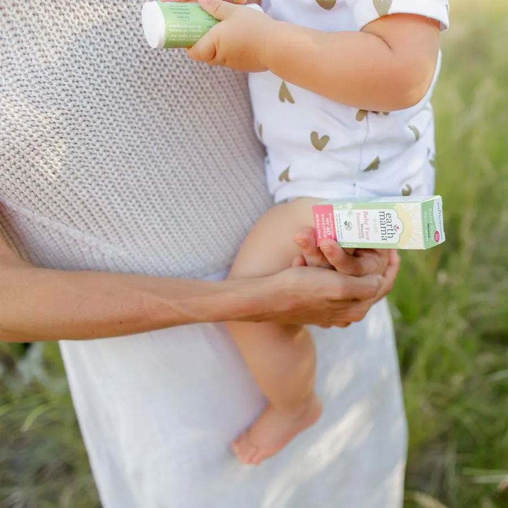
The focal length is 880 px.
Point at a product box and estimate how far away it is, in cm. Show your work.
Pixel: (381, 223)
Endpoints: (314, 222), (442, 223)
Size in the image = √((442 - 314)² + (223 - 222)²) = 128 px
Real size ≈ 9.6 cm
Distance = focal length · real size / size in the image = 880 · 9.6 / 128 = 66.0 cm
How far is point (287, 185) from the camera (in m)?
0.775
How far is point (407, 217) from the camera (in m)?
0.642
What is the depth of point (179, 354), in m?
0.826
